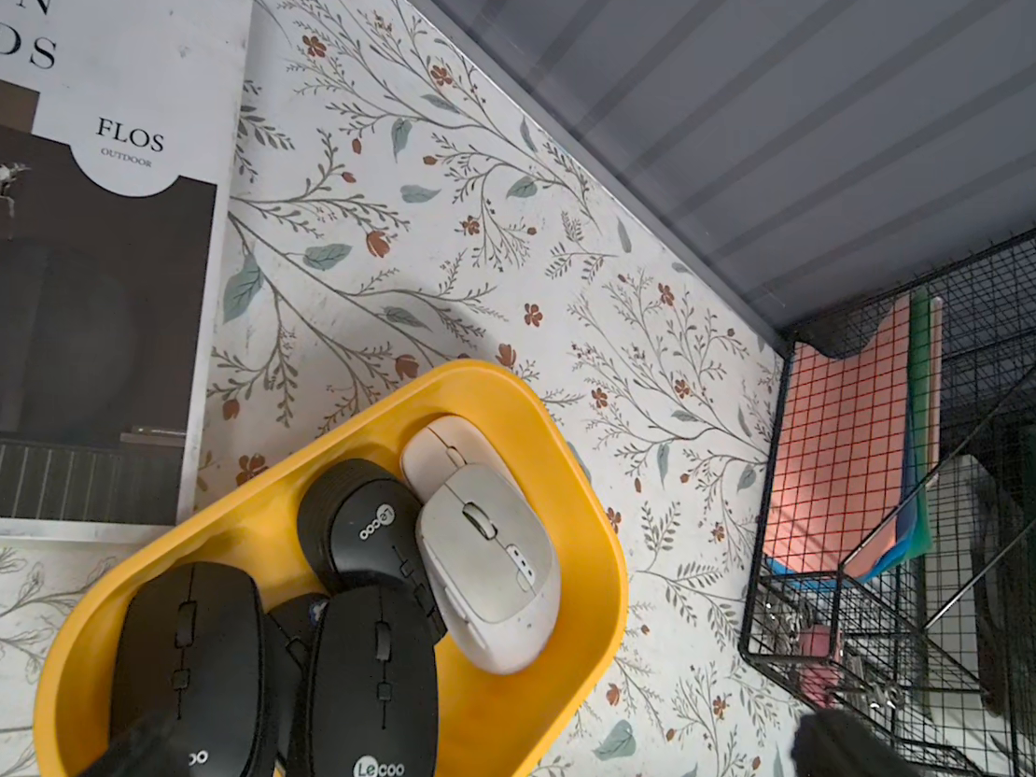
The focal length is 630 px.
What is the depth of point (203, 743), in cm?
23.4
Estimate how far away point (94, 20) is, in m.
0.288
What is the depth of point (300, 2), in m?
0.404
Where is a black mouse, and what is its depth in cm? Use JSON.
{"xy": [359, 767], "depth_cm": 23.9}
